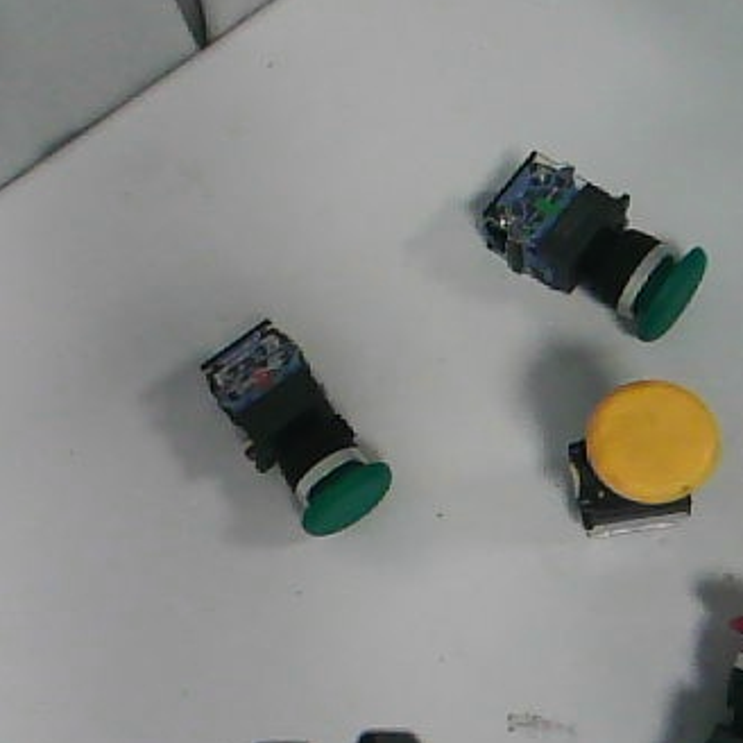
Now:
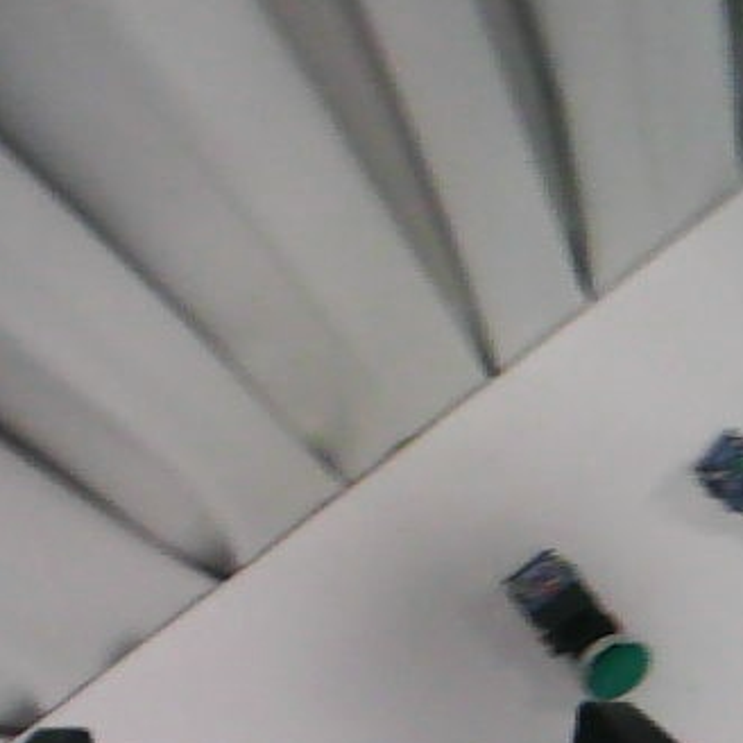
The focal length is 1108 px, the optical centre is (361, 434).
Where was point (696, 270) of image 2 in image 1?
out of view
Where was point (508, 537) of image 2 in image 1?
[209, 296]
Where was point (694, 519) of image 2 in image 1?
[467, 282]
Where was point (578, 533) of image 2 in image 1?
[309, 296]
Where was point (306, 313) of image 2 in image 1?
out of view
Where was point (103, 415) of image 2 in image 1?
out of view
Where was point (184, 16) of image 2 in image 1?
out of view
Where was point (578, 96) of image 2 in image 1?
out of view
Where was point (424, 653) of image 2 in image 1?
[87, 455]
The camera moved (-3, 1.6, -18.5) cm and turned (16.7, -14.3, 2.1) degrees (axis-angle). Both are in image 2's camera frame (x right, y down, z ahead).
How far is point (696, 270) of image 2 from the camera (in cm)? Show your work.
Match in image 1: out of view, so can't triangulate
Depth by eye ≈ 66.4 cm
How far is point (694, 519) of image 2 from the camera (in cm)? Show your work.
Match in image 1: (467, 282)
Lens distortion: small
Without the rotation = (467, 282) rotated by (-16.7, 14.3, -2.1) degrees = (762, 600)
Parallax in y = 600 - 519 = 81 px
Pixels from centre = 600 - 434 = 166 px
Depth = (focal length · move down - pixels from centre · move ahead) / parallax = (1108 · 1.6 - 166 · (-18.5)) / 81 = (1772.8 - (-3071)) / 81 = 4843.8 / 81 = 59.8 cm
